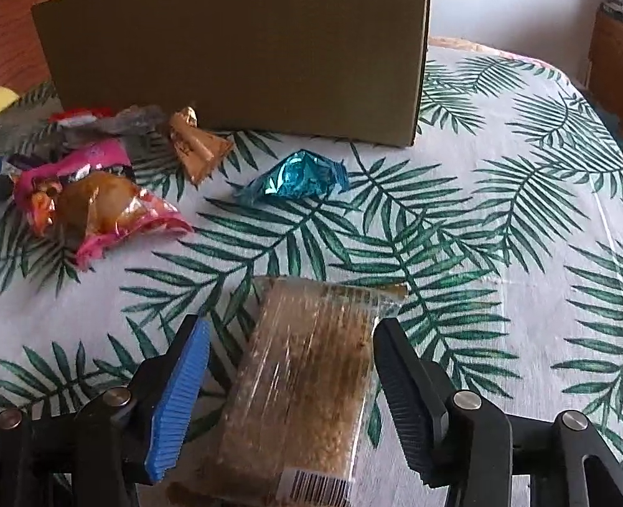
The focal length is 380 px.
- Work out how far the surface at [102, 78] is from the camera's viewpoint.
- Depth: 10 inches.
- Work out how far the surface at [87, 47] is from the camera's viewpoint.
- Depth: 9 inches.
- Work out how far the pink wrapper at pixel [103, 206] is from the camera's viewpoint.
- Depth: 6 inches.
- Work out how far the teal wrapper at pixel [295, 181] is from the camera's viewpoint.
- Depth: 8 inches.
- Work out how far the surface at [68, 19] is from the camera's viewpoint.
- Depth: 8 inches.
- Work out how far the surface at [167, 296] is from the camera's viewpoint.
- Depth: 7 inches.
